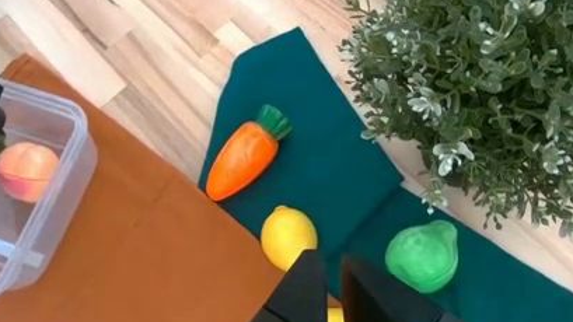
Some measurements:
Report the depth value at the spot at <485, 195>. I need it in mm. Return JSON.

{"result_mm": 254}

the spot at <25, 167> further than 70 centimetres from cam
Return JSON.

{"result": false}

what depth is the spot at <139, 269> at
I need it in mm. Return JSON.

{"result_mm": 374}

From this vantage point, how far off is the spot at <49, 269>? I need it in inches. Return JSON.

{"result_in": 15.1}

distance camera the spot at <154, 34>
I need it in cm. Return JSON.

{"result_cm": 47.3}

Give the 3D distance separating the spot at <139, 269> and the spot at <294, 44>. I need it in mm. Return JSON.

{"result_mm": 247}

